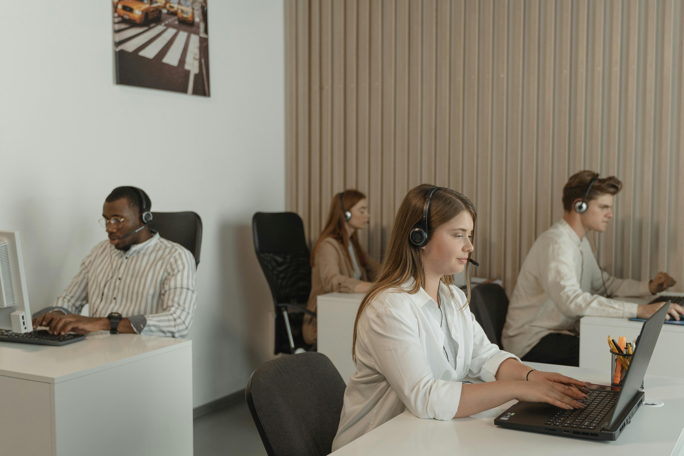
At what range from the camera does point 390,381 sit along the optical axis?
4.84 ft

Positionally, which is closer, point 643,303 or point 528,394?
point 528,394

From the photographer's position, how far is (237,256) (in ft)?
12.6

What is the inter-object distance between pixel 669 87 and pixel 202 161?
249 centimetres

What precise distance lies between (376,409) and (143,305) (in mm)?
1371

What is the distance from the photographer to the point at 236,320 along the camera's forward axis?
3.85 meters

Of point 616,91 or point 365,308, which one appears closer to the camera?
point 365,308

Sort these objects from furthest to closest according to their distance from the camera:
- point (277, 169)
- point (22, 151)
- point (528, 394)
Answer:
point (277, 169) → point (22, 151) → point (528, 394)

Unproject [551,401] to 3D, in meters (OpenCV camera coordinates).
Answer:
(0.46, 0.39, 1.38)

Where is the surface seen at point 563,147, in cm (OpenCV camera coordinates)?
(119, -43, 335)

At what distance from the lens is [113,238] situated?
103 inches

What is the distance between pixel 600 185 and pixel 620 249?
50 centimetres

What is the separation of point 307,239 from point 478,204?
1192 mm

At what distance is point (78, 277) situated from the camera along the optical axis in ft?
9.01

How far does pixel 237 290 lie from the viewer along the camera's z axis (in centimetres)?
385

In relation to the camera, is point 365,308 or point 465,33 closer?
point 365,308

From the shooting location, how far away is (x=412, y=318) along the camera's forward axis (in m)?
1.54

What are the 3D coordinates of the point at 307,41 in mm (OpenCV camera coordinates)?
(-228, -1222, 4153)

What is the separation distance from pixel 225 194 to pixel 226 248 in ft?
1.05

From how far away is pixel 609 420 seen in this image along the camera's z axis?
4.24ft

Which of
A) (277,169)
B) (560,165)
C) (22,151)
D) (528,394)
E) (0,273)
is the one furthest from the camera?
(277,169)

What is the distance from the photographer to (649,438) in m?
1.27

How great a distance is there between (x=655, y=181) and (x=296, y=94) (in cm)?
226
